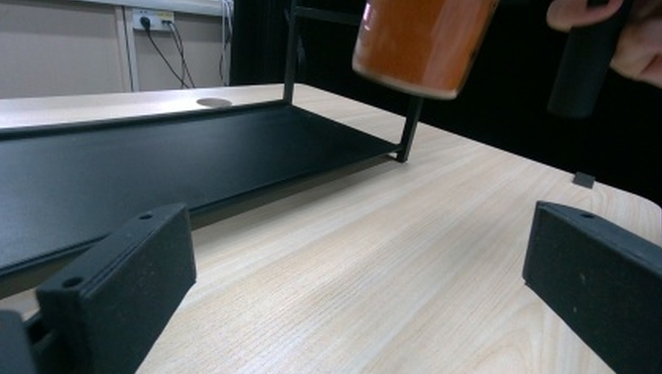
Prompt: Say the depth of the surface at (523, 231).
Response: ~288 mm

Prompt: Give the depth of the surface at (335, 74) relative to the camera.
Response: ~1144 mm

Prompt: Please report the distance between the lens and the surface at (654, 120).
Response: ~680 mm

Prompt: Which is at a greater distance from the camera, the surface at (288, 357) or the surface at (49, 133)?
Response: the surface at (49, 133)

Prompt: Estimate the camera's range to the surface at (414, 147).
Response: ~442 mm

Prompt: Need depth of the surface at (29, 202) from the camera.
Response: ~213 mm

